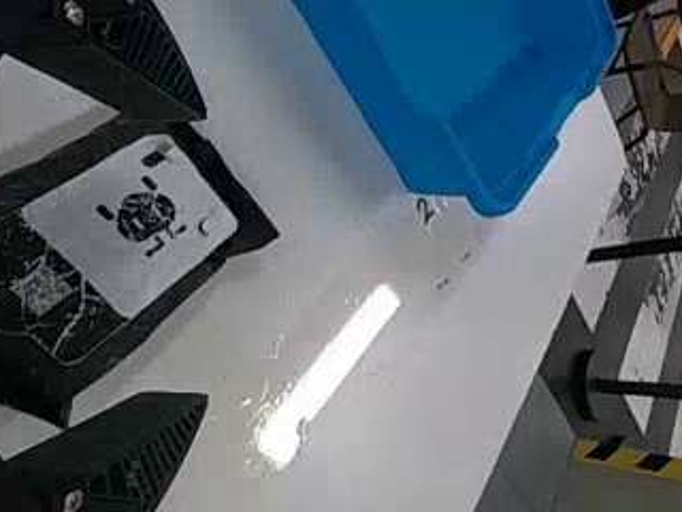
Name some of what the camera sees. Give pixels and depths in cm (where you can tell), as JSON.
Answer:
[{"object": "blue bin", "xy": [474, 161]}, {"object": "table", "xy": [420, 363], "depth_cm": 36.7}]

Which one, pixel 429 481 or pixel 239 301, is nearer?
pixel 239 301

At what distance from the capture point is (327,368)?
0.315 meters

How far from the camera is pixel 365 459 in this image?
32.6 centimetres

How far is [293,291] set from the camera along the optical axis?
0.308 metres

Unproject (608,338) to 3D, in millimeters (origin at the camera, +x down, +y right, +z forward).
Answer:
(398, 1294, 2133)

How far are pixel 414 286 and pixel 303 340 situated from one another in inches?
4.38

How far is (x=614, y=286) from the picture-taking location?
7.381ft

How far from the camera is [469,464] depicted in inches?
15.48

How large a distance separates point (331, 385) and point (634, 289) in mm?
2619

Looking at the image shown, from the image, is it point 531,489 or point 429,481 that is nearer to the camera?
point 429,481

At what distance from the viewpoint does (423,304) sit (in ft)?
1.236

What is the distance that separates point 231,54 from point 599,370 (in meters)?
2.221

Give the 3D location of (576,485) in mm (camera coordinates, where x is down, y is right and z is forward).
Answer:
(877, 899, 1691)

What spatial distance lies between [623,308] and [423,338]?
2362 millimetres

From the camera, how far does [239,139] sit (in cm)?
30.0

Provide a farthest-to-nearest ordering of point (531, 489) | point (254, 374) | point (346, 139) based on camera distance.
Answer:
point (531, 489), point (346, 139), point (254, 374)

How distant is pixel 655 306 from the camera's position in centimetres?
252.0
